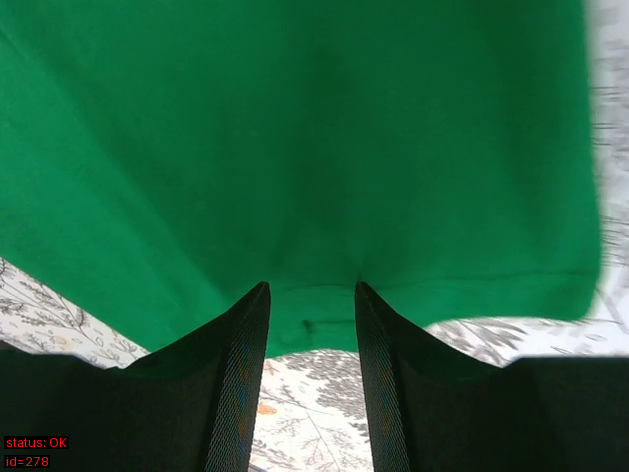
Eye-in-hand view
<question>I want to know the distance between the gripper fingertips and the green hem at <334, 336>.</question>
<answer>59 mm.</answer>
